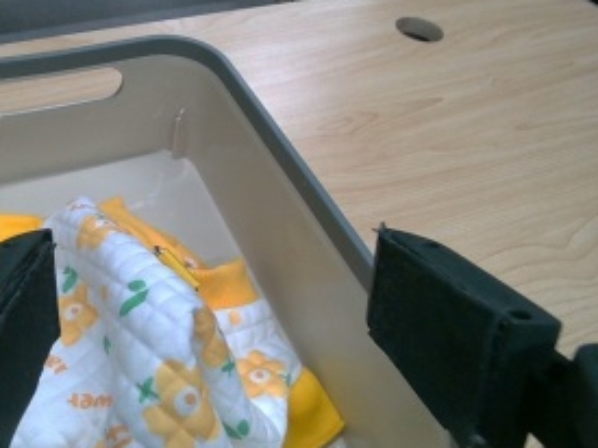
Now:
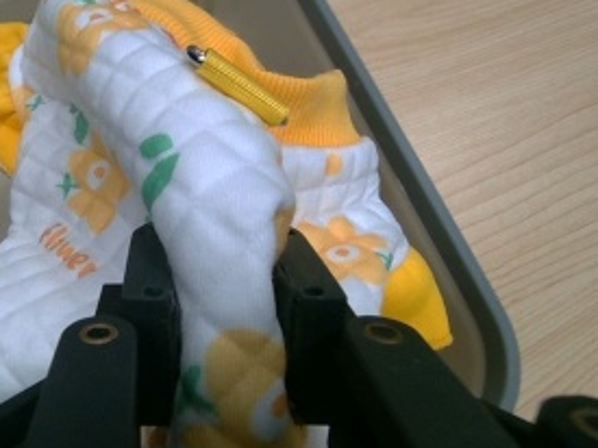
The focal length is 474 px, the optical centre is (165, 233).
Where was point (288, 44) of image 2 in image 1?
[248, 164]
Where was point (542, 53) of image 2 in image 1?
[462, 206]
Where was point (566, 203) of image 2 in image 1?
hidden
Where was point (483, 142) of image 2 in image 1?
hidden
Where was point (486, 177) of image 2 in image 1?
hidden
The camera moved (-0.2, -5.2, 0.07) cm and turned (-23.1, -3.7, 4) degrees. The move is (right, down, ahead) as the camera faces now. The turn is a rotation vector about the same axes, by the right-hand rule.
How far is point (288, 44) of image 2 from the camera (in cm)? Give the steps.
Match in image 1: (248, 164)
Lens distortion: small
Corrected for the turn = (248, 164) rotated by (23.1, 3.7, -4) degrees = (283, -67)
Shift in y = -67 - 44 = -111 px
Pixels from centre = -67 - 233 = -300 px
Depth = (focal length * move down - pixels from centre * move ahead) / shift = (474 * (-5.2) - (-300) * 0.07) / (-111) = (-2464.8 - (-21)) / (-111) = -2443.8 / (-111) = 22.0 cm
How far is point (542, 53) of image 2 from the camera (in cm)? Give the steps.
Match in image 1: (462, 206)
Lens distortion: small
Corrected for the turn = (462, 206) rotated by (23.1, 3.7, -4) degrees = (539, -36)
Shift in y = -36 - 53 = -89 px
Pixels from centre = -36 - 233 = -269 px
Depth = (focal length * move down - pixels from centre * move ahead) / shift = (474 * (-5.2) - (-269) * 0.07) / (-89) = (-2464.8 - (-18.83)) / (-89) = -2445.97 / (-89) = 27.5 cm
